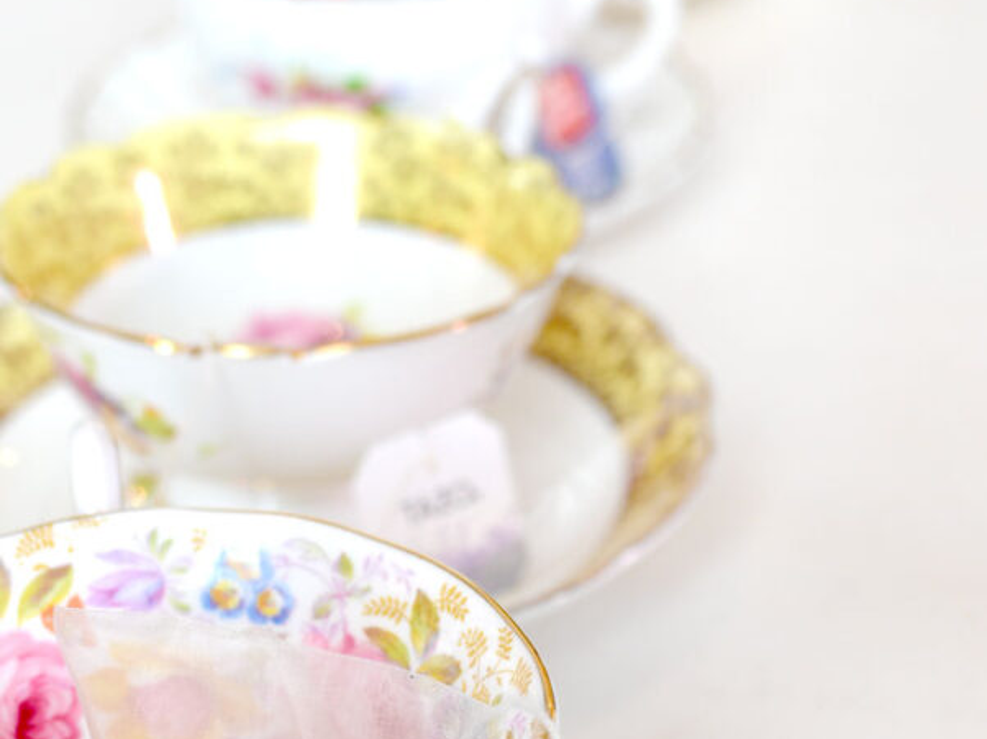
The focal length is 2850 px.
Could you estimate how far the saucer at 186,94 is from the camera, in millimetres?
664
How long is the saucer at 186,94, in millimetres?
145
